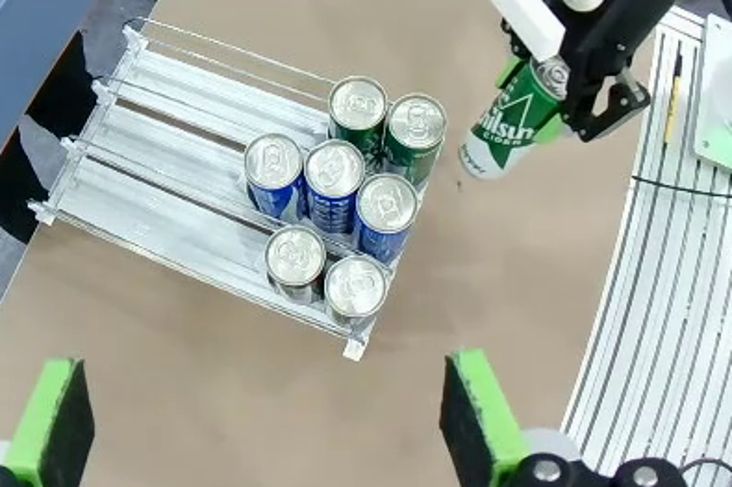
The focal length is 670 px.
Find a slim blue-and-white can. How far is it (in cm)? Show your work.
Pixel: (271, 156)
Edge pixels: (247, 177), (302, 177)
Size in the image = 302 - 247 = 55 px
True size: about 4.7 cm
Depth = focal length * true size / size in the image = 670 * 4.7 / 55 = 57.3 cm
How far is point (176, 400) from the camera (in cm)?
63.8
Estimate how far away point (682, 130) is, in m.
0.824
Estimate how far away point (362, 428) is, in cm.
61.4
